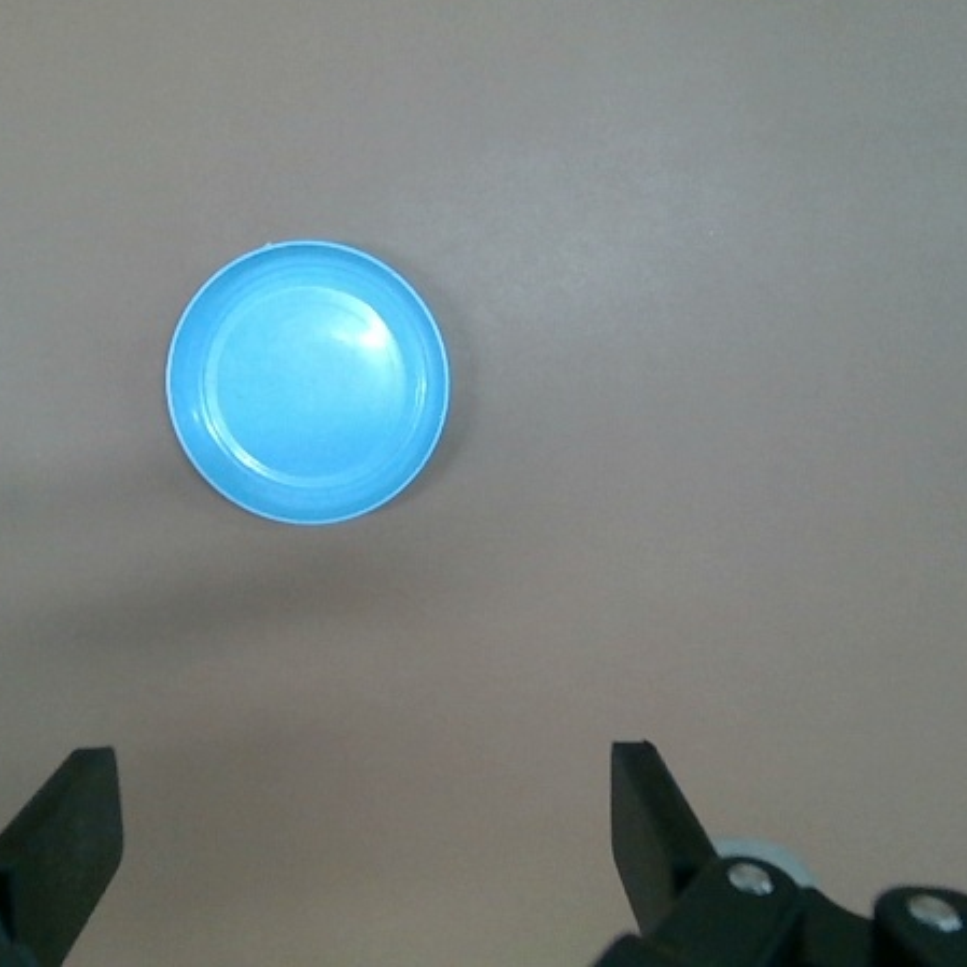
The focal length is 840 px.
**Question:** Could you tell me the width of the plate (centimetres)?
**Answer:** 19.9

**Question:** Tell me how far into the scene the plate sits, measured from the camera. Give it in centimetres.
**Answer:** 59.6

